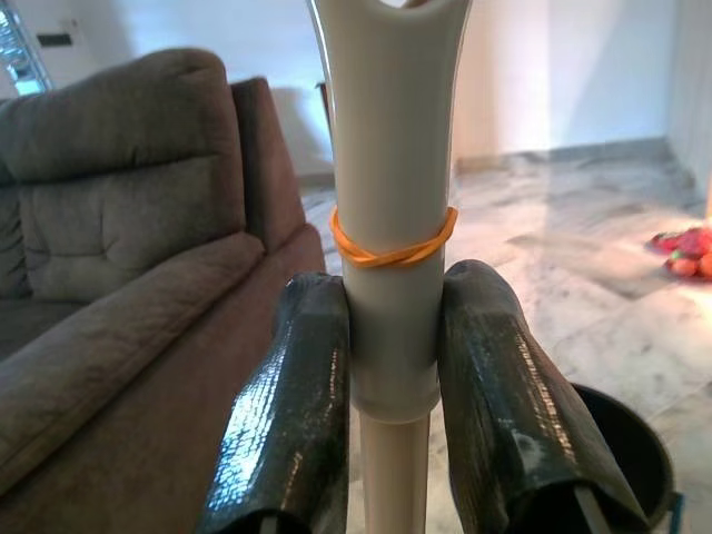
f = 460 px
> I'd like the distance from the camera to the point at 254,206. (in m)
~1.025 meters
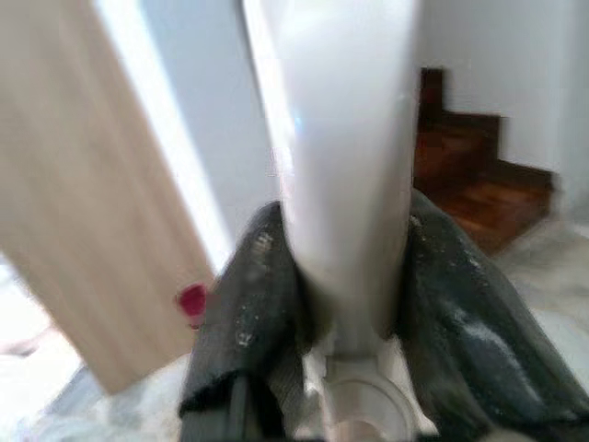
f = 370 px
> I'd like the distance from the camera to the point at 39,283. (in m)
~0.955 meters
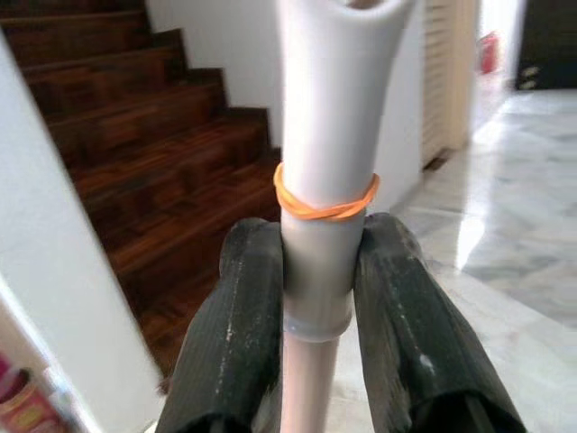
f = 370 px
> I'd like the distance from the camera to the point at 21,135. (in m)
~0.518 meters
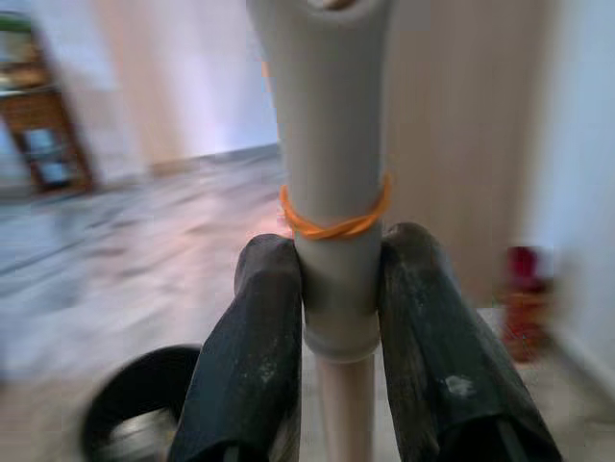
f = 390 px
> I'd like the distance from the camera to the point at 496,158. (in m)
~0.975 meters
